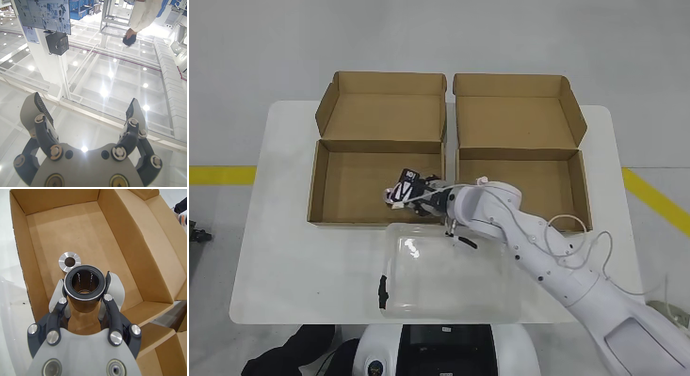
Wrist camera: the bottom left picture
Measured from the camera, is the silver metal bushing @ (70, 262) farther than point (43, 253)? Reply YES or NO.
NO.
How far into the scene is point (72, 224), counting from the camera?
20.2cm.
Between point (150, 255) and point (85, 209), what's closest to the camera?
Point (150, 255).
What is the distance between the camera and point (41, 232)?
18.7cm.
